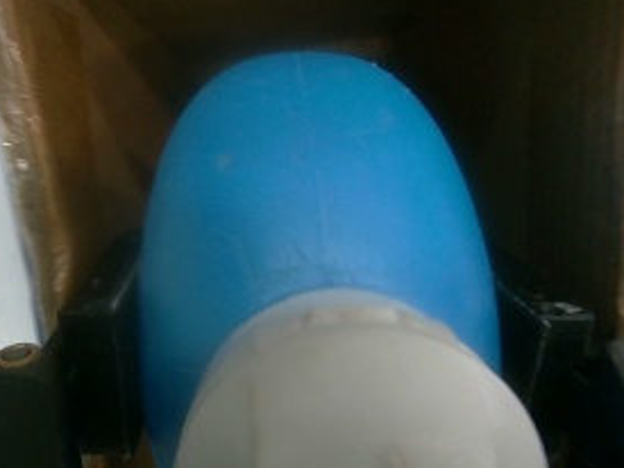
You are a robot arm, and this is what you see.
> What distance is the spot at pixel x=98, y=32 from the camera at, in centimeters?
10.7 cm.
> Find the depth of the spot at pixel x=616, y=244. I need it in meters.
0.083 m.
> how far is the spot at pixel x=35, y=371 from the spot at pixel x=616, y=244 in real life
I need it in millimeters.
90 mm.
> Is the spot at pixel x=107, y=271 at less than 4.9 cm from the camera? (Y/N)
N.
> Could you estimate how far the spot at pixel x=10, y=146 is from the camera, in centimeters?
7.5 cm.
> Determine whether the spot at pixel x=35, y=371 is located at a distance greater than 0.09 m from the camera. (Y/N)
N.
